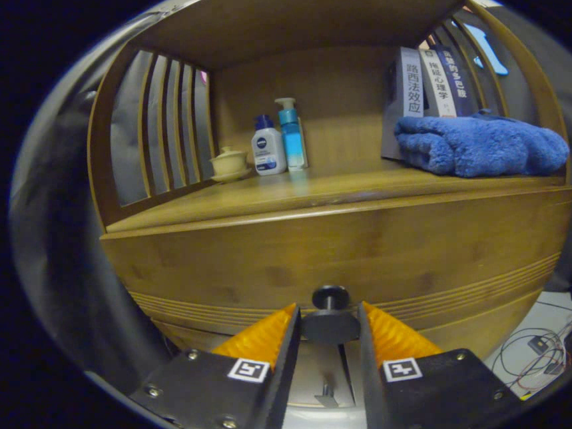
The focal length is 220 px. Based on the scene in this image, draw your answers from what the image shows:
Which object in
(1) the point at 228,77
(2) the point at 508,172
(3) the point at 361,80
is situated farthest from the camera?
(1) the point at 228,77

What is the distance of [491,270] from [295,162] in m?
0.372

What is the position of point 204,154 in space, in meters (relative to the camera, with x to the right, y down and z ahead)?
(-0.191, -0.155, 0.459)

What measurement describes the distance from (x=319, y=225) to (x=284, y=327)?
0.239 ft

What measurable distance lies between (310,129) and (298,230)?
39.2 cm

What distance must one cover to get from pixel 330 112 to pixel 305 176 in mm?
264

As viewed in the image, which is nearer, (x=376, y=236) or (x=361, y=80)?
(x=376, y=236)

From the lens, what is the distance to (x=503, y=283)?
11.2 cm

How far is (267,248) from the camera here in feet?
0.472

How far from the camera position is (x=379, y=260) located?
0.131 metres

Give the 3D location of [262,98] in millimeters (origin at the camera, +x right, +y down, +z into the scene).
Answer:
(-71, -311, 449)

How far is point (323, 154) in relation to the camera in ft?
1.523

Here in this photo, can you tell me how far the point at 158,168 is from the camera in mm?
320

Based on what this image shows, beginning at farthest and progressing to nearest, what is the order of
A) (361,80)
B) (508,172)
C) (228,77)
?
(228,77), (361,80), (508,172)

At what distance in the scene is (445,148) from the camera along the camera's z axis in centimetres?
12.5

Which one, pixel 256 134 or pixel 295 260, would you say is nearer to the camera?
pixel 295 260

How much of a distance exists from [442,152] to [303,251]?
13.5cm

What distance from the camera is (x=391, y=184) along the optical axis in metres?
0.139

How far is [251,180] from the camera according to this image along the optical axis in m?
0.386

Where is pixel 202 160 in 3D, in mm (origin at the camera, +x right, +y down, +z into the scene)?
(-192, -135, 450)

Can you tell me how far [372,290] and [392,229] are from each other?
0.054m

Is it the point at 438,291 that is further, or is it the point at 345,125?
the point at 345,125

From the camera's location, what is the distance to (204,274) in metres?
0.162
